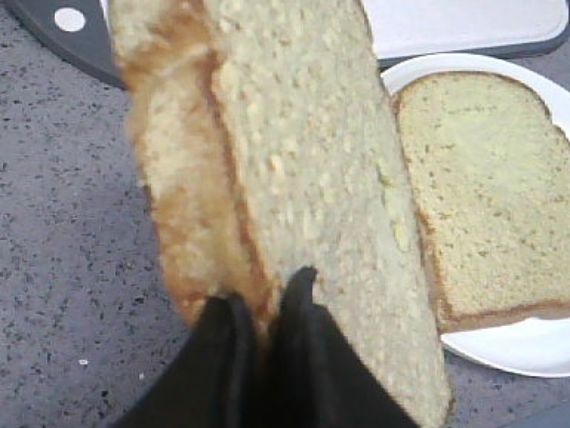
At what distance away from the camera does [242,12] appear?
134 mm

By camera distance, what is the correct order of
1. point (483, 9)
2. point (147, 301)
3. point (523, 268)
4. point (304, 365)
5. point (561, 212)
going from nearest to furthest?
point (304, 365) < point (147, 301) < point (523, 268) < point (561, 212) < point (483, 9)

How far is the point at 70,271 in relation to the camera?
0.317 meters

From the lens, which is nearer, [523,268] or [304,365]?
[304,365]

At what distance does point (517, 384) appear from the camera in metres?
0.349

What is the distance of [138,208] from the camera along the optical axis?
1.116 feet

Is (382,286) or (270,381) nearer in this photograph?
(270,381)

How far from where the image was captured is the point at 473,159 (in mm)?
375

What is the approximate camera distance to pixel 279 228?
12.9 cm

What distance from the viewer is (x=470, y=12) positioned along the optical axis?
0.457 m

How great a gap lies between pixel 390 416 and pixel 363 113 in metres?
0.107

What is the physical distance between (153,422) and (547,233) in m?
0.319

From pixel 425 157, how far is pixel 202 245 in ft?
0.860

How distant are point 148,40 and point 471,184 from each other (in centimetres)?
26.8

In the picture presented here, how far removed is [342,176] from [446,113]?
240 mm

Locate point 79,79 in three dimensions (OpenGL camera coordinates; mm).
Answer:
(-104, 68, -364)

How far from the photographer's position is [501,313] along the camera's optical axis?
34.0 centimetres

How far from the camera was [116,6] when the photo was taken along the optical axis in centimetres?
13.1

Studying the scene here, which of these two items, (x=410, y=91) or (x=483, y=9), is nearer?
(x=410, y=91)

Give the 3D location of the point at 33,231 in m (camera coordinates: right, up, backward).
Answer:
(-0.111, -0.008, -0.321)

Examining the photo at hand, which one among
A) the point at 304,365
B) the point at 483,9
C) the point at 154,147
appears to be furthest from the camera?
the point at 483,9

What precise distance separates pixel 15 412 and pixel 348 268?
0.189m

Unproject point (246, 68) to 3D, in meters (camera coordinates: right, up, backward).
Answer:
(-0.007, 0.026, -0.131)
